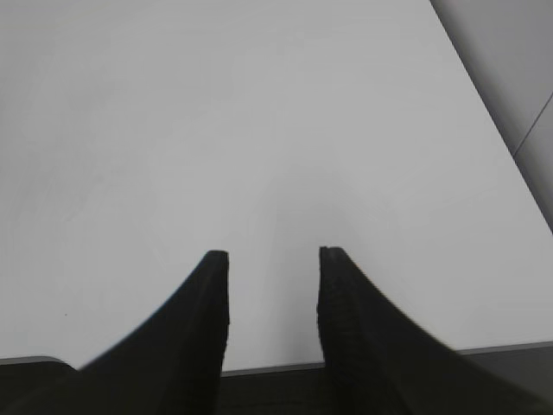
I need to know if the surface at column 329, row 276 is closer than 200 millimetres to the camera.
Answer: Yes.
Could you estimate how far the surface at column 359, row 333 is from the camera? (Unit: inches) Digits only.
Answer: 3.1
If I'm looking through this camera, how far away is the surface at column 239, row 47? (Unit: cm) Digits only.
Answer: 55.7
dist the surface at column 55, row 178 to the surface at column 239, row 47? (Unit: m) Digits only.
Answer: 0.277
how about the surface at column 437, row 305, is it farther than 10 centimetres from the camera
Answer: Yes.
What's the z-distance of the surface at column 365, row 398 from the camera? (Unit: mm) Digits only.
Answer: 72
